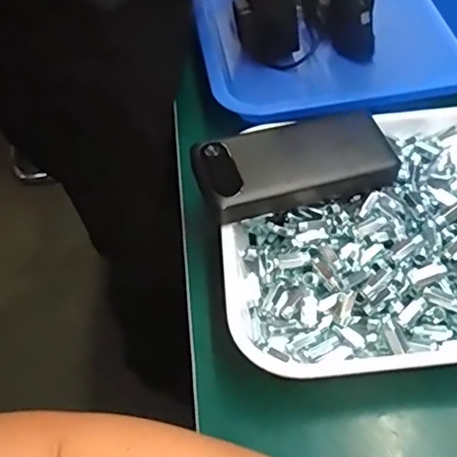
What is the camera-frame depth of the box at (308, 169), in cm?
45.2
